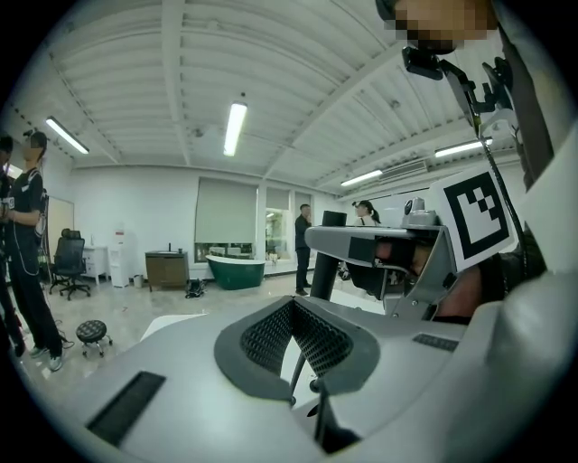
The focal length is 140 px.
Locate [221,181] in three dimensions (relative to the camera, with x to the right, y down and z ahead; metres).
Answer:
(-1.764, -1.253, 3.193)

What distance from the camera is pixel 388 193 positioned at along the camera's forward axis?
3.627m

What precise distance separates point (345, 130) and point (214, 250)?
3.781 meters

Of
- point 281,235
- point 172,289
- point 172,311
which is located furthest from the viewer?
point 281,235

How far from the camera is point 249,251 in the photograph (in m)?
3.603

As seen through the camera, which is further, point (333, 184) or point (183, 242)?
point (333, 184)

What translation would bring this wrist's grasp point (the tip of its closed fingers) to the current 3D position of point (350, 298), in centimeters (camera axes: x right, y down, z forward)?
(50.5, 53.2, 92.1)

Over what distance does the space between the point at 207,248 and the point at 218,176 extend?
1.817m

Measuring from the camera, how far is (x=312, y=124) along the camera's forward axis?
169.2 cm

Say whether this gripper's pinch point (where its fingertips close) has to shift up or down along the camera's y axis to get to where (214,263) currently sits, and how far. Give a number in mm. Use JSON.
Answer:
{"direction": "down", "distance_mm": 604}

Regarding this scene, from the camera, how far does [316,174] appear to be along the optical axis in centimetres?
375.1

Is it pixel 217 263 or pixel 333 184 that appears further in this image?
pixel 333 184

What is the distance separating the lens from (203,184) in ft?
9.714

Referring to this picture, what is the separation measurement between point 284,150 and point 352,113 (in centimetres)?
138.8

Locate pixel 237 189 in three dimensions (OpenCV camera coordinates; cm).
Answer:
(-138.6, -107.4, 341.1)

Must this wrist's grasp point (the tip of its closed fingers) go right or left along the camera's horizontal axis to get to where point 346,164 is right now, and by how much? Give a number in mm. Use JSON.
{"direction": "right", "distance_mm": 1379}

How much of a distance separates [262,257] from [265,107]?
10.766 feet

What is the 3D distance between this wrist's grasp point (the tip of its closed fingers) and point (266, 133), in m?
2.672

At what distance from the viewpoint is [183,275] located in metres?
2.179

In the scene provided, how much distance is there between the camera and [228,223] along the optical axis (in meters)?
3.293

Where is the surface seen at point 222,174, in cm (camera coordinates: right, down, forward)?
(-174.1, -144.0, 316.5)

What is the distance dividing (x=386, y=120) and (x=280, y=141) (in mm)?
1869

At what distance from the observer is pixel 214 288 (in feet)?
8.136

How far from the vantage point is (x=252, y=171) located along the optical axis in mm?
3267

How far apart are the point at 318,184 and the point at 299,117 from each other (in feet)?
8.119

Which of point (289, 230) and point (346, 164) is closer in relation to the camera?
point (346, 164)

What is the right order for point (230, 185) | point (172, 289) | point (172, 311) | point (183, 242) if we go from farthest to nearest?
point (230, 185) > point (183, 242) > point (172, 289) > point (172, 311)
